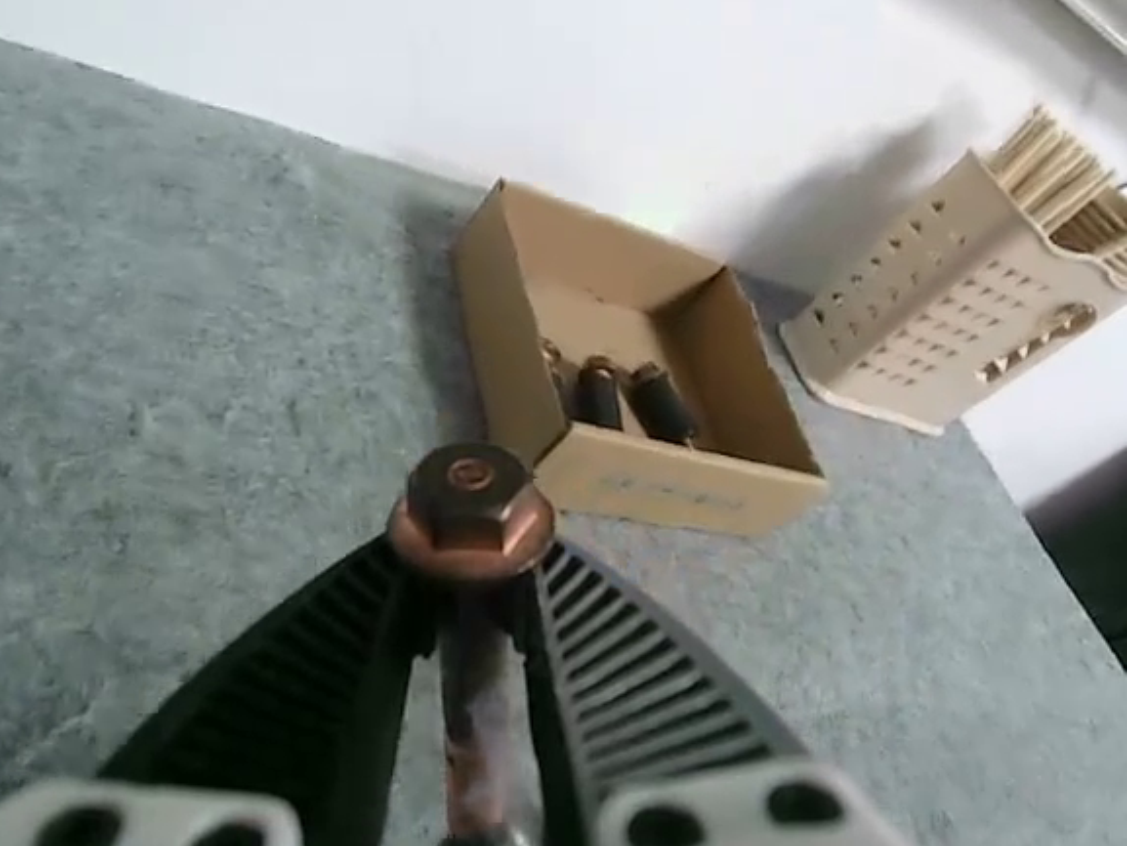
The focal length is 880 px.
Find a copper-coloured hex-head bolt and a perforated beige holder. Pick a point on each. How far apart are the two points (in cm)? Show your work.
Copper-coloured hex-head bolt: pixel (473, 522), depth: about 11.2 cm
Perforated beige holder: pixel (963, 297), depth: about 50.3 cm
Gap in the image plane: about 27.6 cm
Depth gap = 50.3 - 11.2 = 39.1 cm
Total distance = sqrt(gap in the image plane^2 + depth gap^2) = sqrt(27.6^2 + 39.1^2) = 47.9 cm
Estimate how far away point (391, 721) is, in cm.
10.3
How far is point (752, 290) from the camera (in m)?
0.612
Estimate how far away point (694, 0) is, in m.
0.437
